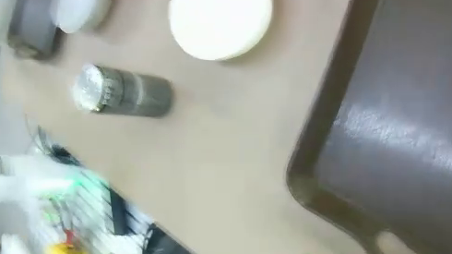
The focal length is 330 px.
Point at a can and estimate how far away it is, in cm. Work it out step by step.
Location: (124, 92)
Opposite edges: (119, 115), (126, 71)
Span in pixels = √((126 - 119)² + (115 - 71)²) = 45 px
True span ≈ 4.9 cm
Distance = focal length · true span / span in pixels = 330 · 4.9 / 45 = 35.9 cm
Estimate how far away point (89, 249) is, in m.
0.807
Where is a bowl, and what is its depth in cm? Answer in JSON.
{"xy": [220, 5], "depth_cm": 31.9}
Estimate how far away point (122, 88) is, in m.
0.339
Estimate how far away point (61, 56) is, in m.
0.572
